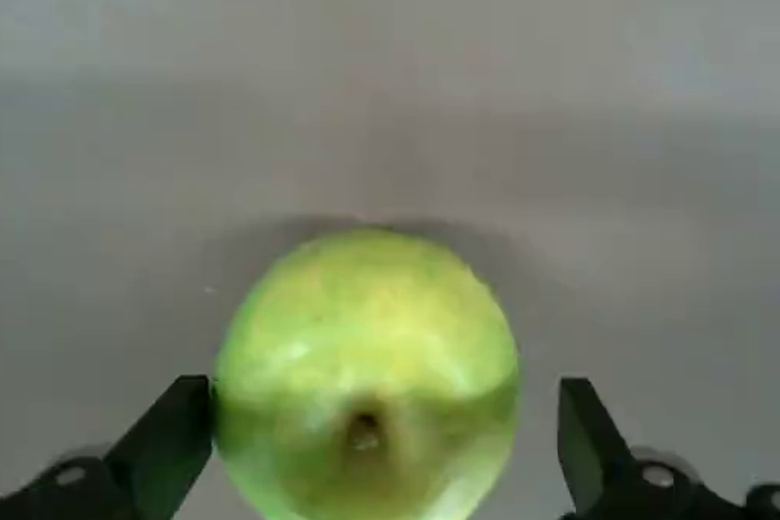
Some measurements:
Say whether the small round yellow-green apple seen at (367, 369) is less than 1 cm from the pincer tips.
no
